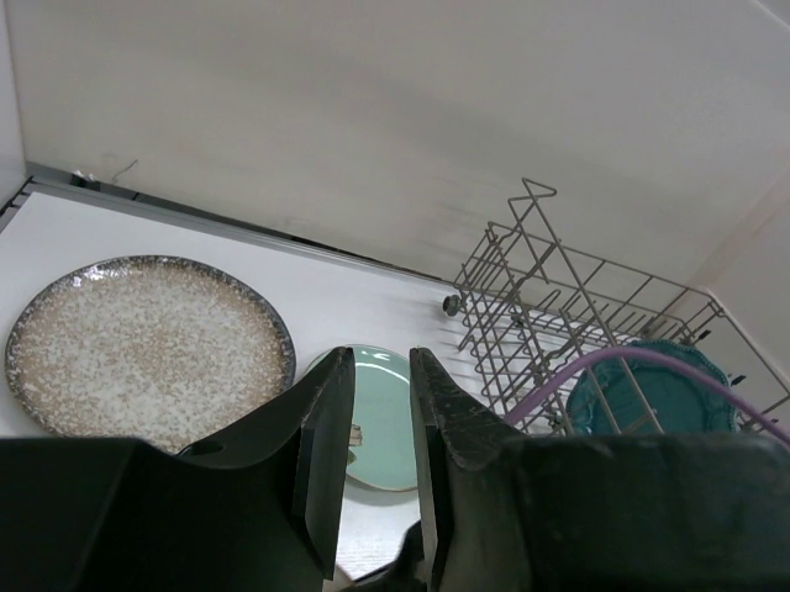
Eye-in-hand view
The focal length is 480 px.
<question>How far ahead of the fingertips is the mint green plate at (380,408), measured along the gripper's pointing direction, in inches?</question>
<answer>7.3 inches</answer>
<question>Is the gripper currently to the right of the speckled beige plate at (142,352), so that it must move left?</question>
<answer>yes</answer>
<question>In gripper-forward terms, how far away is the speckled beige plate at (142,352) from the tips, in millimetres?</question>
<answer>197 millimetres</answer>
